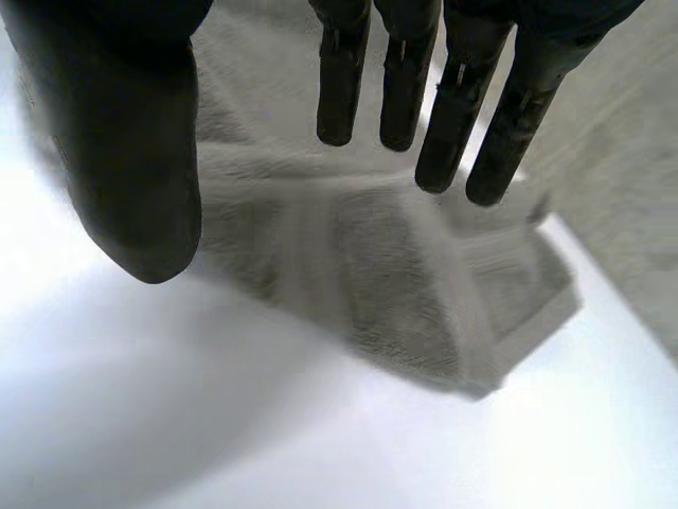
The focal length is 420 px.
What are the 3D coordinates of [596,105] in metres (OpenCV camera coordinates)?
(0.375, -0.208, 0.592)

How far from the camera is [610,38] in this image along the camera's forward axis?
0.58m

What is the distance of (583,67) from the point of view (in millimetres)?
603

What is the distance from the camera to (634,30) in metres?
0.56

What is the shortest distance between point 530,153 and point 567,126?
6.3 cm

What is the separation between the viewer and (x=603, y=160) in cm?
59.1

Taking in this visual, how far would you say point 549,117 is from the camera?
64.0 cm

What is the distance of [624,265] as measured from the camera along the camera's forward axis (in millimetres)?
578

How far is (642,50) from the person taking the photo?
55.1 centimetres

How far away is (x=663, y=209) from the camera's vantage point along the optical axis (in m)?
0.55

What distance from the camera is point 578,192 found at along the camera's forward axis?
617mm

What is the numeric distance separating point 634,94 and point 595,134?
6.3cm

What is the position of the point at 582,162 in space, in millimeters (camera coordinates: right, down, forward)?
(364, -130, 611)

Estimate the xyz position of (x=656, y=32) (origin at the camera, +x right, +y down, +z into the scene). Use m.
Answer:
(0.418, -0.285, 0.540)

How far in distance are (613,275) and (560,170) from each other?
17.3 cm
